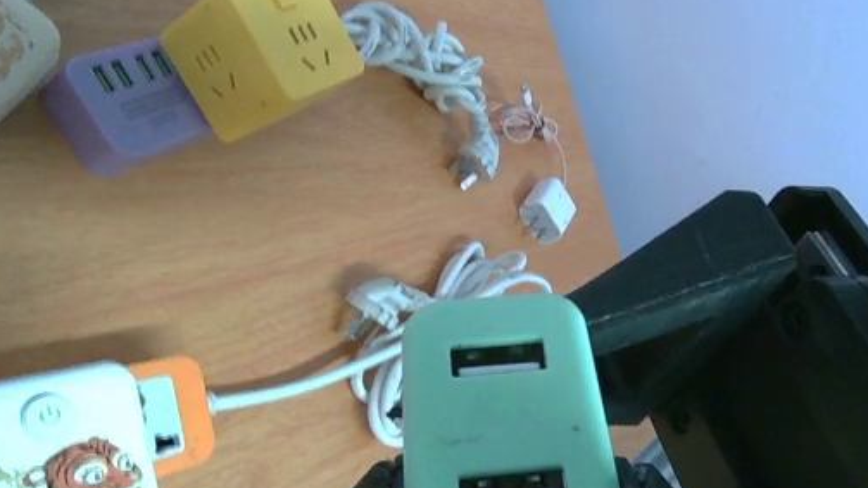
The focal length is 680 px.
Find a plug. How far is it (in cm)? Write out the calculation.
Location: (547, 209)
Opposite edges: (531, 232), (565, 190)
Apparent size = √((565 - 531)² + (232 - 190)²) = 54 px
Actual size ≈ 4.8 cm
Distance = focal length × actual size / apparent size = 680 × 4.8 / 54 = 60.4 cm
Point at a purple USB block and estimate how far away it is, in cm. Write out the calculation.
Location: (119, 100)
Opposite edges: (61, 129), (179, 81)
Apparent size = √((179 - 61)² + (129 - 81)²) = 127 px
Actual size ≈ 5.5 cm
Distance = focal length × actual size / apparent size = 680 × 5.5 / 127 = 29.4 cm
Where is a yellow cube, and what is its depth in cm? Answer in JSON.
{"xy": [261, 49], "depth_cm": 29.5}
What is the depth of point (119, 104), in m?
0.301
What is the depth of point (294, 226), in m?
0.397
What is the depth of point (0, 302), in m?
0.274
